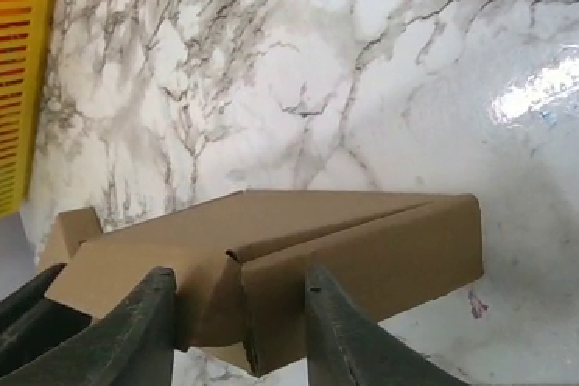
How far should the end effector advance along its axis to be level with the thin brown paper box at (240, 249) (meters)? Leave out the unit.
0.006
